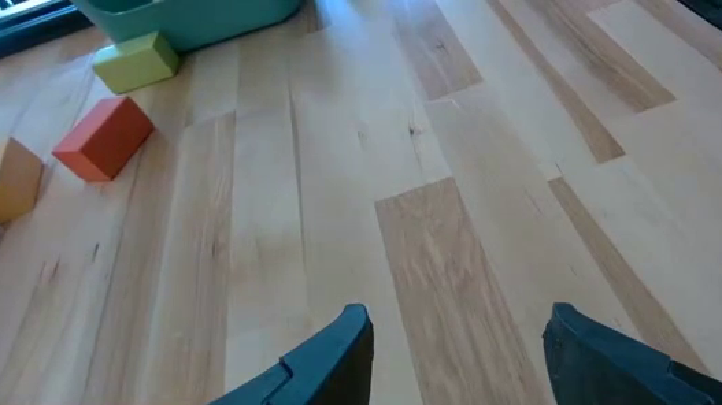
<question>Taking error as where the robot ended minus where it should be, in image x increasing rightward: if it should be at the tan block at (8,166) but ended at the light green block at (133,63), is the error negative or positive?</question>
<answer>positive</answer>
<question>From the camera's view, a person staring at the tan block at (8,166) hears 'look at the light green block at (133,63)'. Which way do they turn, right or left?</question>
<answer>right</answer>
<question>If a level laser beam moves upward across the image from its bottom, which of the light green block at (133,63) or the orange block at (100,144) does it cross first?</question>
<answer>the orange block</answer>
